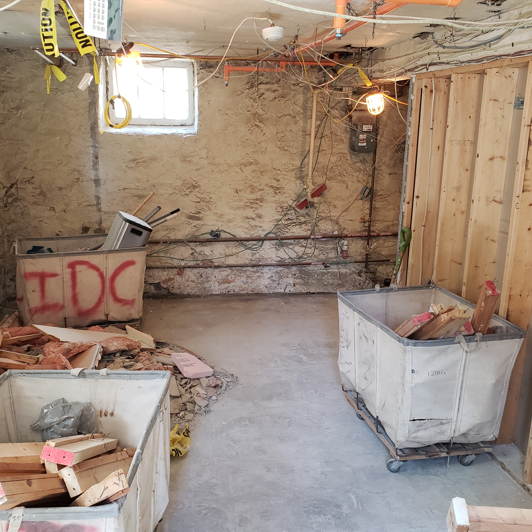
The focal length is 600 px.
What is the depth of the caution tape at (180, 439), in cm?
353.3
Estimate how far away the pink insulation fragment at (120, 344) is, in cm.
478.0
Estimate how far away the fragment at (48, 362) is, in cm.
387.3
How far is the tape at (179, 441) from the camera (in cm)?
353.3
